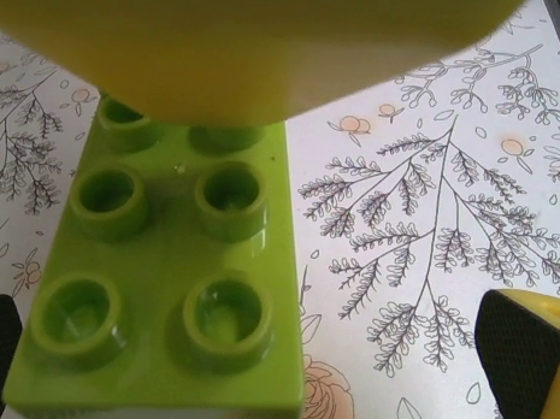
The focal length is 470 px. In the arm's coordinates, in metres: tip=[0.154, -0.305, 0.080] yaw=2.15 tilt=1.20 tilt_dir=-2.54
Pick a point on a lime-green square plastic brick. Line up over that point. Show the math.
Lime-green square plastic brick: pixel (165, 322)
Going straight down, the gripper lands at: (246, 314)
Gap right in the image ≈ -0.008 m
Gap up in the image ≈ -0.016 m
Image right, in the arm's axes = (cos(yaw), sin(yaw)) = (cos(2.15), sin(2.15)) = (-0.547, 0.837)
Image up, in the arm's axes = (-sin(yaw), cos(yaw)) = (-0.837, -0.547)
Move = gap right · image right + gap up · image up = -0.008 · (-0.547, 0.837) + (-0.016) · (-0.837, -0.547) = (0.018, 0.002) m
Goal = tip + move = (0.154, -0.305) + (0.018, 0.002) = (0.172, -0.303) m
Distance to move = √(0.018² + 0.002²) = 0.018 m
Lined up before moving (within 0.02 m)? 0.018 < 0.02, so yes
